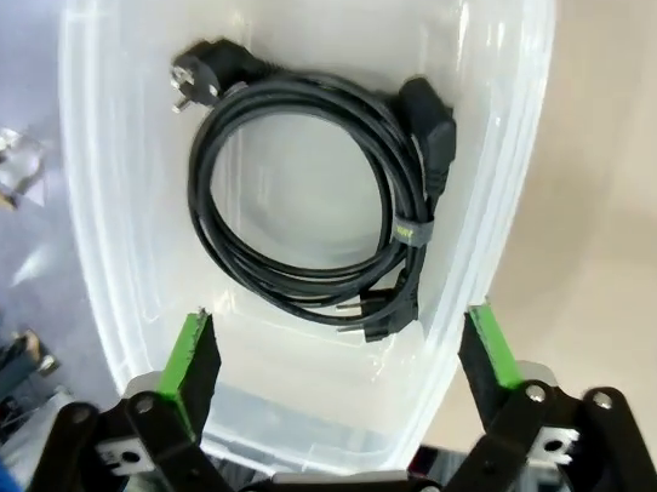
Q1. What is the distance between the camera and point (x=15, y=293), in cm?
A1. about 205.1 cm

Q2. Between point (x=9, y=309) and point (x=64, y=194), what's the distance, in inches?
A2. about 47.2 in

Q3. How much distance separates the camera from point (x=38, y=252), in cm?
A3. about 180.5 cm

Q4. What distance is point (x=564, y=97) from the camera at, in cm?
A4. about 22.8 cm

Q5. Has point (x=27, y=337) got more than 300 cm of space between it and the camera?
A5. no

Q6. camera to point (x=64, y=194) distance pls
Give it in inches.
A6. about 62.1 in

